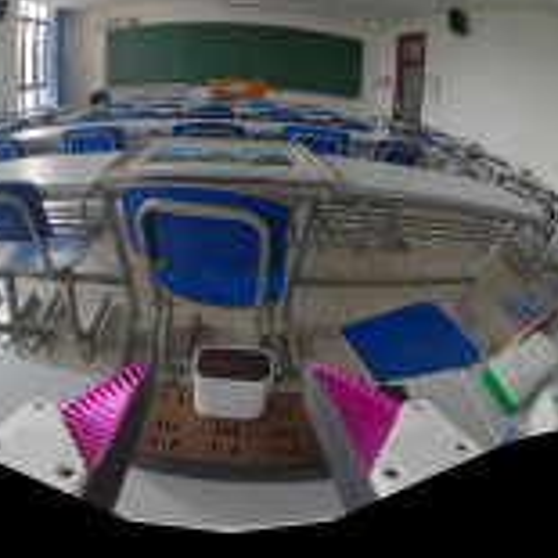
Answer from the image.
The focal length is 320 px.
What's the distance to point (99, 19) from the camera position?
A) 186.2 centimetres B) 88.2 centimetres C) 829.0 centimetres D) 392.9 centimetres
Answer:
D
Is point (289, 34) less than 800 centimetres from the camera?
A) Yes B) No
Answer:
A
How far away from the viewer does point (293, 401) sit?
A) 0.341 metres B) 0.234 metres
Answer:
B
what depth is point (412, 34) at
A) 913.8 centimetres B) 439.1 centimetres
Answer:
B
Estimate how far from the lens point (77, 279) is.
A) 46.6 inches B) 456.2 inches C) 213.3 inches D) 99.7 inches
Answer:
A
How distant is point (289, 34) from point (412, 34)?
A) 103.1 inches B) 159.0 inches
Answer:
A
